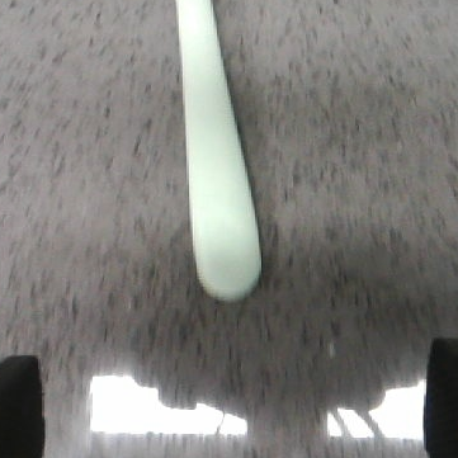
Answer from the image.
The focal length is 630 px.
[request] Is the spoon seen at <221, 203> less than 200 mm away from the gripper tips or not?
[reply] yes
